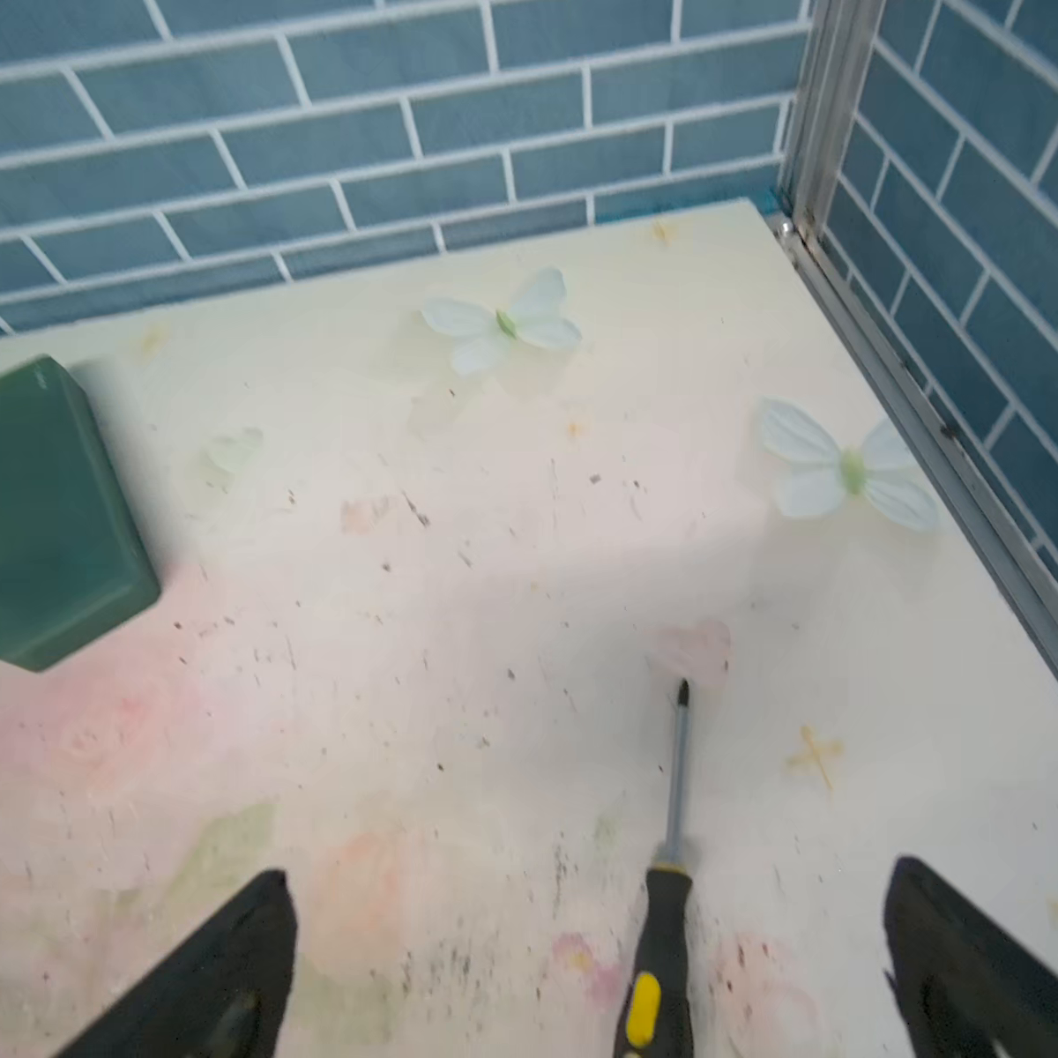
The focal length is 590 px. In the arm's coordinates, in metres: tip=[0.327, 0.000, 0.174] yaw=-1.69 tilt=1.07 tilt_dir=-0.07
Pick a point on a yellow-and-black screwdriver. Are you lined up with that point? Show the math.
Yellow-and-black screwdriver: pixel (665, 927)
Where the gripper would land if it went straight down: (616, 942)
Error right in the picture ≈ 0.019 m
Error up in the picture ≈ 0.004 m
Picture right, in the arm's axes = (cos(yaw), sin(yaw)) = (cos(-1.69), sin(-1.69)) = (-0.119, -0.993)
Picture up, in the arm's axes = (-sin(yaw), cos(yaw)) = (0.993, -0.119)
Move = error right × picture right + error up × picture up = 0.019 × (-0.119, -0.993) + 0.004 × (0.993, -0.119) = (0.002, -0.019) m
New position = tip + move = (0.327, 0.000) + (0.002, -0.019) = (0.329, -0.019) m
Length of the move = √(0.002² + (-0.019)²) = 0.019 m
Lined up (within 0.02 m)? 0.019 < 0.02, so yes
